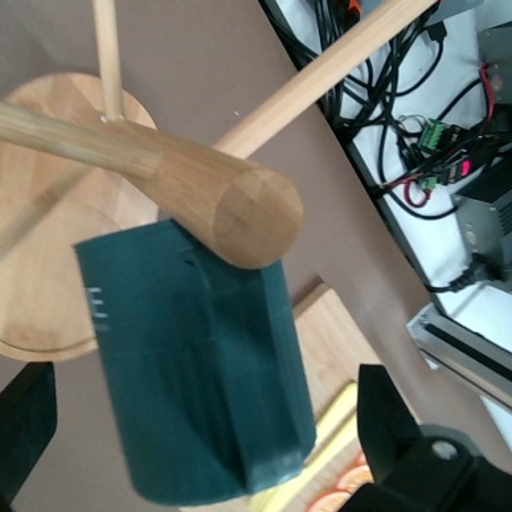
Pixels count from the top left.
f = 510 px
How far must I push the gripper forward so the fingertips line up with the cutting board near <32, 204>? 8.2 in
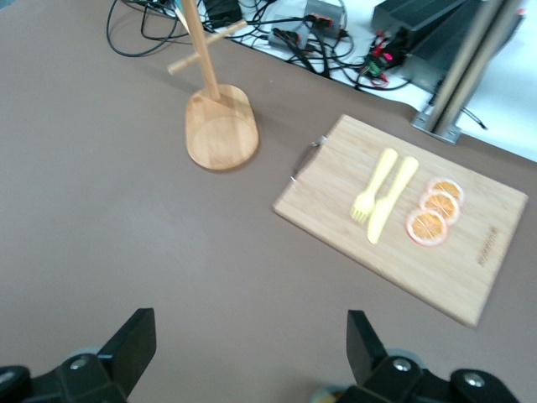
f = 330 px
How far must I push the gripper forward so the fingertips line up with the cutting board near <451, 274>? 11.6 in
